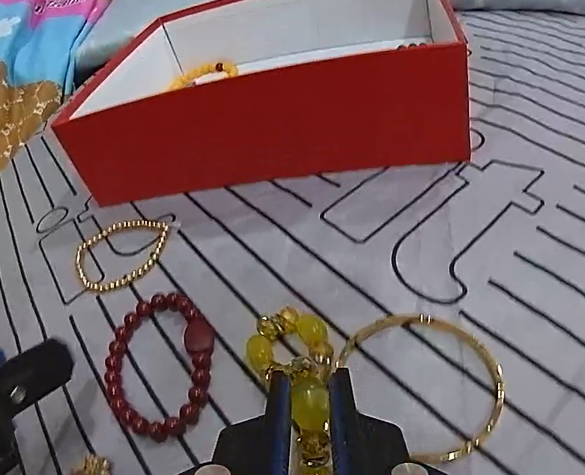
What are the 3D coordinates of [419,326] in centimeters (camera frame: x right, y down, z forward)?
(4.8, 3.3, 16.8)

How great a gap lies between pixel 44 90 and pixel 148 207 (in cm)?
33.5

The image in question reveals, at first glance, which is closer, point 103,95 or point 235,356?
point 235,356

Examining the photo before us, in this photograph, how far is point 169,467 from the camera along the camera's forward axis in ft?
0.496

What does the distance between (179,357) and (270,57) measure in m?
0.282

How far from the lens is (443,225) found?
0.650 feet

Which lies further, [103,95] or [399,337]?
[103,95]

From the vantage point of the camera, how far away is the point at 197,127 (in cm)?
23.0

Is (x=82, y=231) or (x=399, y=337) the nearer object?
(x=399, y=337)

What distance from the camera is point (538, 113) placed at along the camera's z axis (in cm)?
23.9

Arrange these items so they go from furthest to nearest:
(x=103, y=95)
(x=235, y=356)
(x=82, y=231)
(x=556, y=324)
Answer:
(x=103, y=95)
(x=82, y=231)
(x=235, y=356)
(x=556, y=324)

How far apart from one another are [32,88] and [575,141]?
55.6cm

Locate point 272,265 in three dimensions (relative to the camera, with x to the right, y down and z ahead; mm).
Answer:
(-9, 13, 208)

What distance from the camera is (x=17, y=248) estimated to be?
28.0 centimetres

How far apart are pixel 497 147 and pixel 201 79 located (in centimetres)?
26.3

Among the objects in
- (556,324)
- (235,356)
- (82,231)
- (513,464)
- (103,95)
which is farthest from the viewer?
(103,95)

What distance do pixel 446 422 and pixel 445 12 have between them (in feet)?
0.685

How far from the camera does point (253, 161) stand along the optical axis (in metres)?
0.243

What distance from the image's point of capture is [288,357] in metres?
0.172

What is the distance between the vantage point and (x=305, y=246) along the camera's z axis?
0.211 metres

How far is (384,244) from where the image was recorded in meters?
0.200

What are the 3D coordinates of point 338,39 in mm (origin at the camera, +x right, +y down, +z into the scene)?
(36, -165, 360)

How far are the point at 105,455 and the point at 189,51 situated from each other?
33.7 cm
